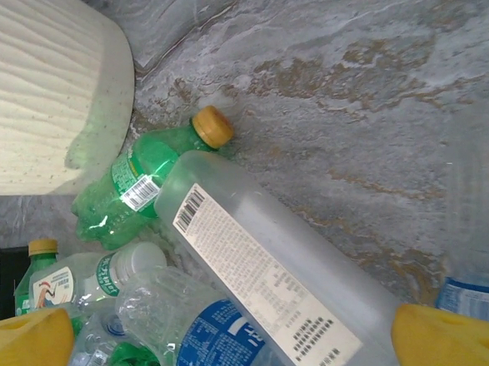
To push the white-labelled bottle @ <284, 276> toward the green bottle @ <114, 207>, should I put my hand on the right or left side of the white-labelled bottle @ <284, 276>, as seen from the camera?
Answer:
right
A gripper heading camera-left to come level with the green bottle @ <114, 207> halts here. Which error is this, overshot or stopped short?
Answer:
stopped short
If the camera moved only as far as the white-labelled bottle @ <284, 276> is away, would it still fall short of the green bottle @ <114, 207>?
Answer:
yes
